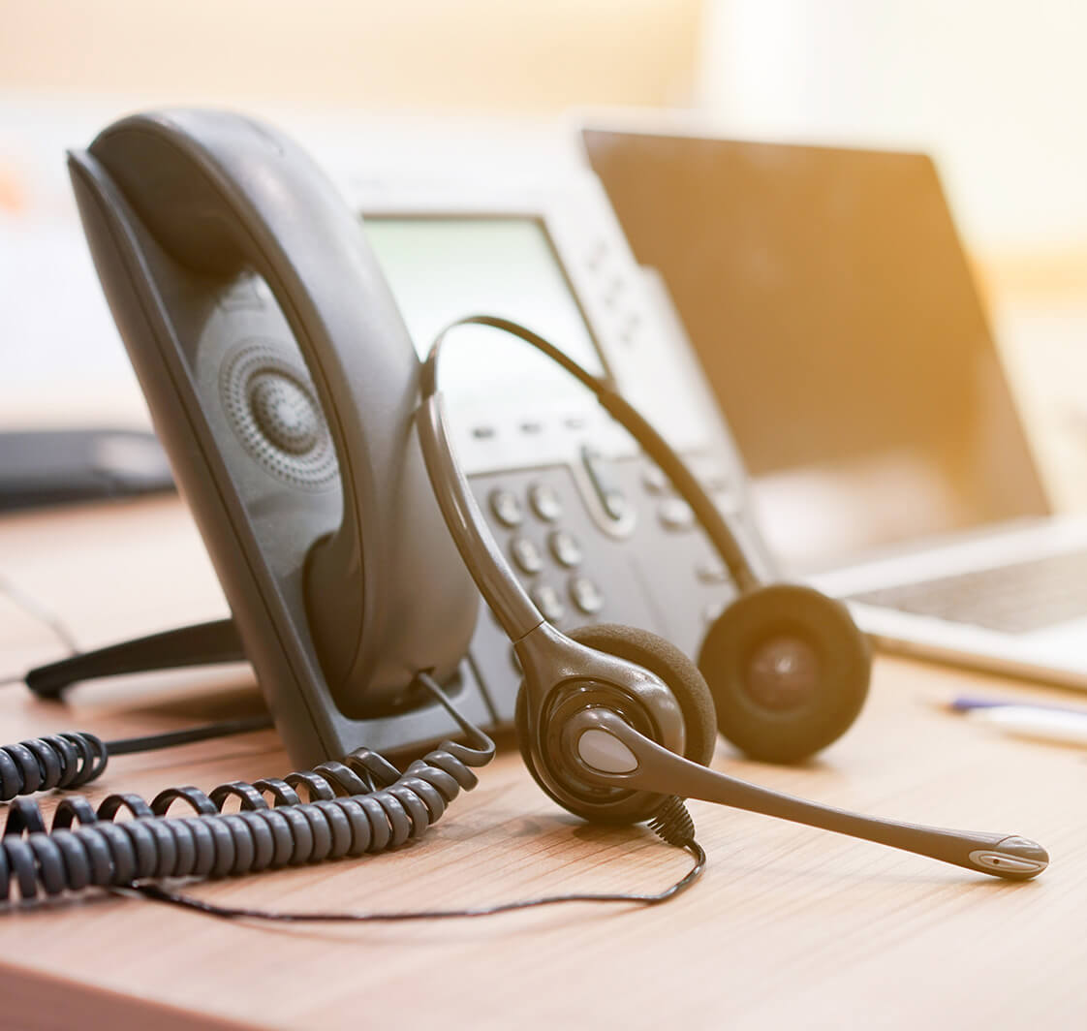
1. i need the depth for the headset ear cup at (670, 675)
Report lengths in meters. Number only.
0.512
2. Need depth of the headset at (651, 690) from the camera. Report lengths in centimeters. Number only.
49.6
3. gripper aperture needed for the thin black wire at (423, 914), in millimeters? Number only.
2
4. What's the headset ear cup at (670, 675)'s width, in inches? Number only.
2.1
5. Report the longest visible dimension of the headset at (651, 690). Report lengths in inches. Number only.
8.1
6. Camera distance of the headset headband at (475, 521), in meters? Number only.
0.516
